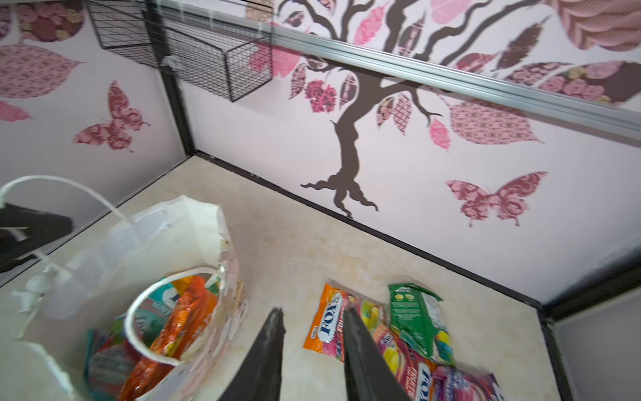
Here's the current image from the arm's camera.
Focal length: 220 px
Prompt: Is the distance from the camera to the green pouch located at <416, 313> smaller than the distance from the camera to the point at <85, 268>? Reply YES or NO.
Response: NO.

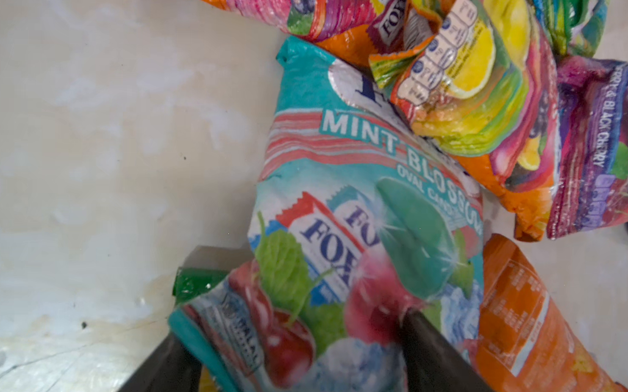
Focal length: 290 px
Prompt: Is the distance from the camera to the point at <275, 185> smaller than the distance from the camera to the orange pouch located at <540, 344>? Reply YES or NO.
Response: YES.

